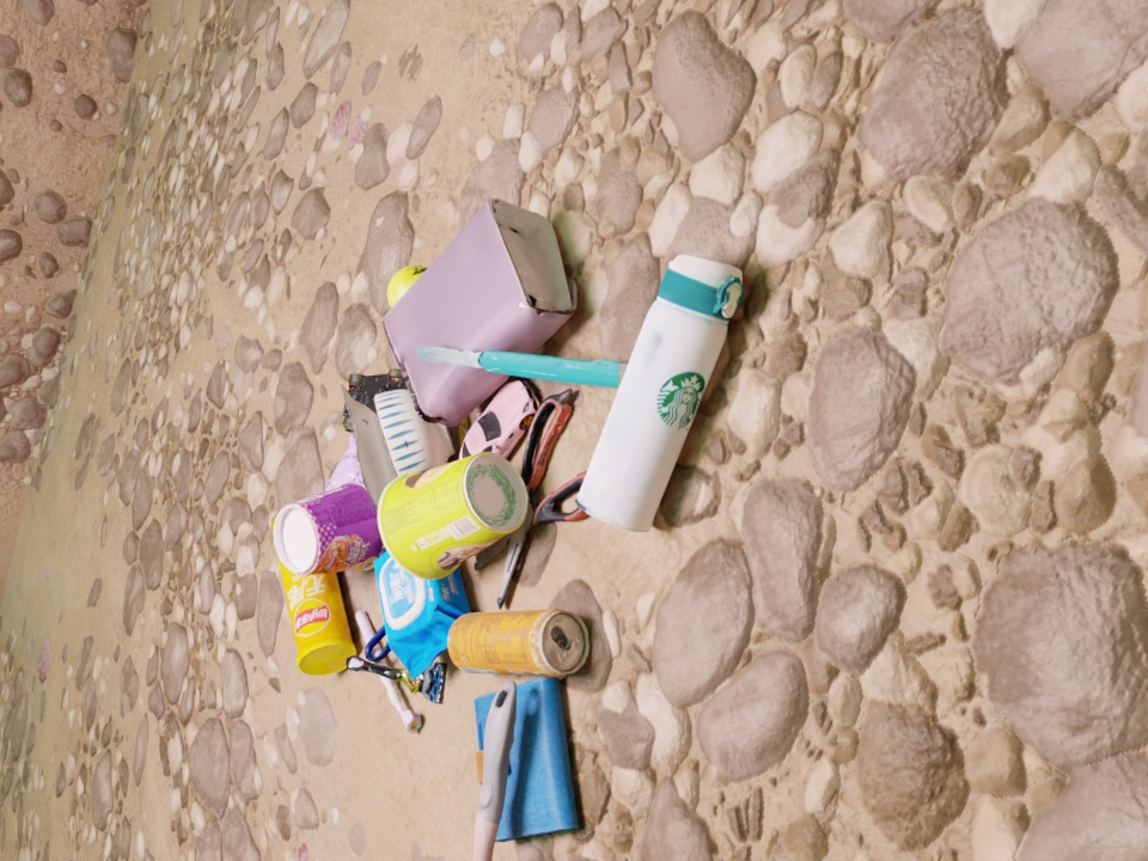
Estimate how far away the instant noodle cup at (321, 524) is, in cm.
128.7
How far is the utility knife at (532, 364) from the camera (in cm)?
101.8
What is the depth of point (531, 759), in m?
0.968
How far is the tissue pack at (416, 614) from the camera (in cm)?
114.1
